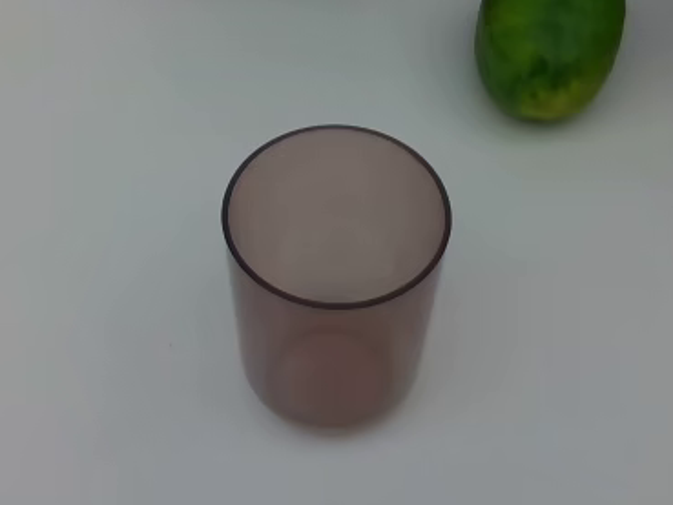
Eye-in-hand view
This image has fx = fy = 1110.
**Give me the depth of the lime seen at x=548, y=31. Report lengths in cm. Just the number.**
44.9

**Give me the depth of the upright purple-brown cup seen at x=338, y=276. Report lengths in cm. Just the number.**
39.0

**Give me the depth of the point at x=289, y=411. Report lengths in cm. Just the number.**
39.9

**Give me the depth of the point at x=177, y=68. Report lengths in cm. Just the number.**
50.7

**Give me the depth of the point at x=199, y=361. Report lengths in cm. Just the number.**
42.4

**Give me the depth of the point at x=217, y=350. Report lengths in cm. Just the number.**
42.6

